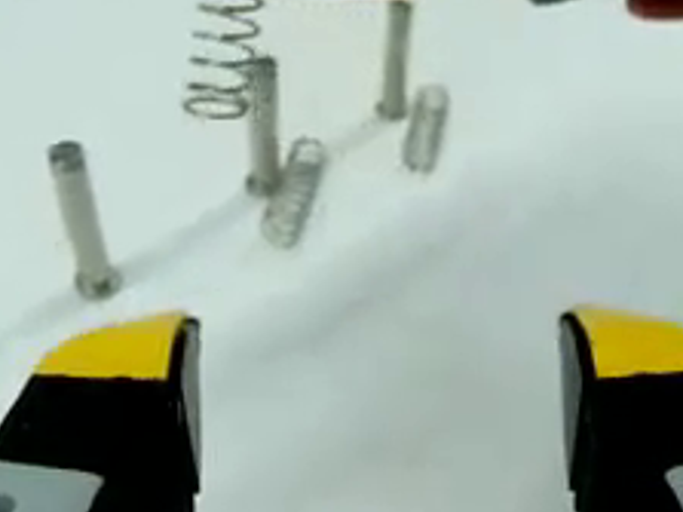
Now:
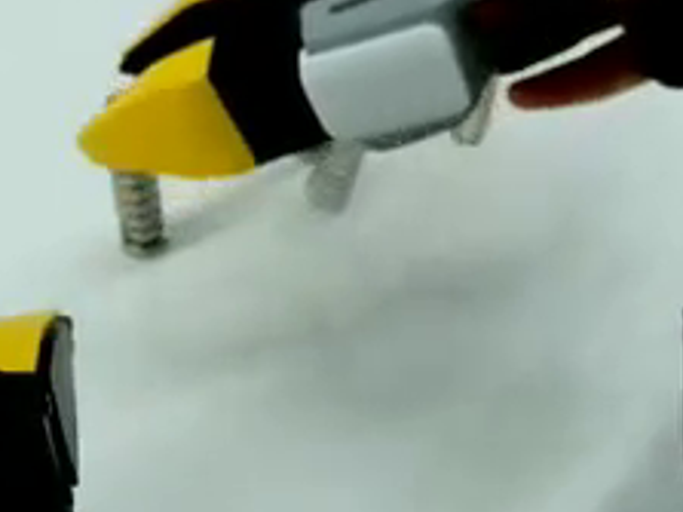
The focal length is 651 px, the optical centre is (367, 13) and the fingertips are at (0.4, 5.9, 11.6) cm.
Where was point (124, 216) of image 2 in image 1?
[77, 262]
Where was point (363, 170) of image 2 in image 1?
[317, 200]
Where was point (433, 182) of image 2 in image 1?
[392, 201]
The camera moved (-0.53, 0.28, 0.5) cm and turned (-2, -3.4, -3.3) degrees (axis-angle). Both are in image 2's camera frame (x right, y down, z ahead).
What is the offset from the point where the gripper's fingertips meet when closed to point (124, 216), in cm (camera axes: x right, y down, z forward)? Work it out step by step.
Same point in image 1: (77, 262)
Lens distortion: large, but it has little effect on this depth
Without the rotation = (77, 262) rotated by (2, 3.4, 3.3) degrees = (113, 215)
Parallax in x = 113 - 124 = -11 px
Pixels from centre = 113 - 367 = -254 px
Depth = (focal length * move right - pixels from centre * move ahead) / parallax = (651 * (-0.53) - (-254) * 0.5) / (-11) = (-345.03 - (-127)) / (-11) = -218.03 / (-11) = 19.8 cm
Right of the camera ~ -8.1 cm
Down from the camera ~ 6.7 cm
From the fingertips = (right, down, depth) - fingertips = (-8.1, 6.7, 19.8) - (0.4, 5.9, 11.6) = (-8.5, 0.8, 8.2) cm
Between the fingers? no
